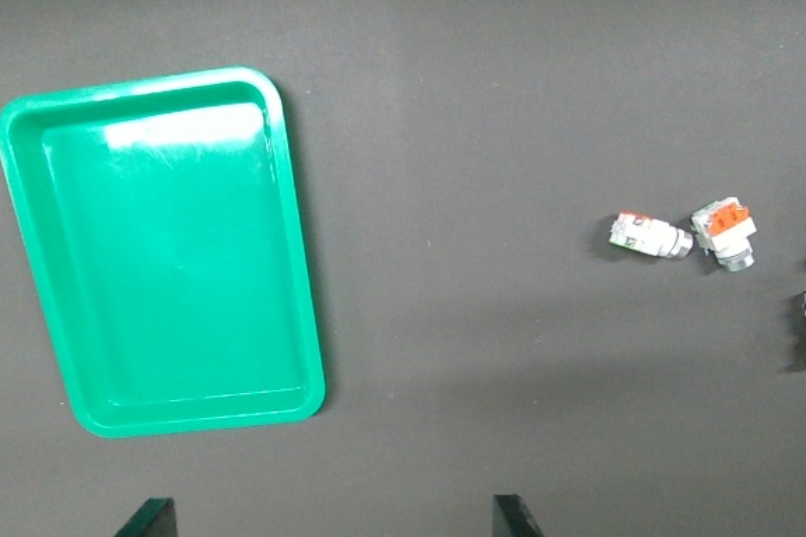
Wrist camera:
Not the length, the width: how wide is the green tray at (153, 188)? Reply in plain English.
Answer:
Around 10.4 inches, I'd say.
Give the depth of the green tray at (153, 188) relative to the camera. Reply in plain English.
Answer:
Depth: 20.4 inches.
